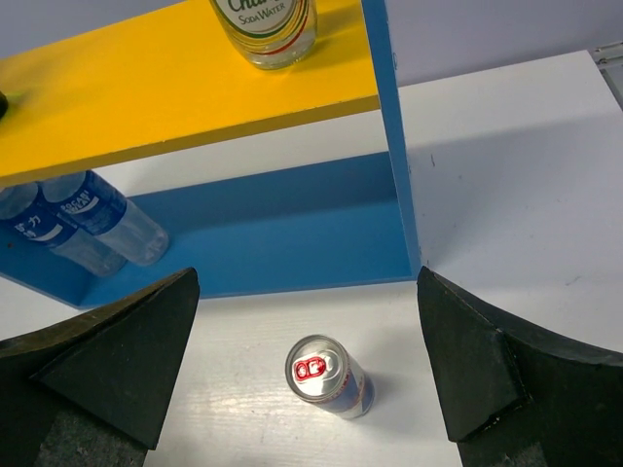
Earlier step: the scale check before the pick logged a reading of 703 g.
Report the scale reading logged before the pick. 703 g
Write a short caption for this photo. A gripper reaches toward a drink can in front of a blue and yellow shelf holding bottles.
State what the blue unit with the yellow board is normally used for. Holding or displaying items
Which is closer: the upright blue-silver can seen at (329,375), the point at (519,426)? The point at (519,426)
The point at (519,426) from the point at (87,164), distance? 32.1 cm
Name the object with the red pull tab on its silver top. A drink can
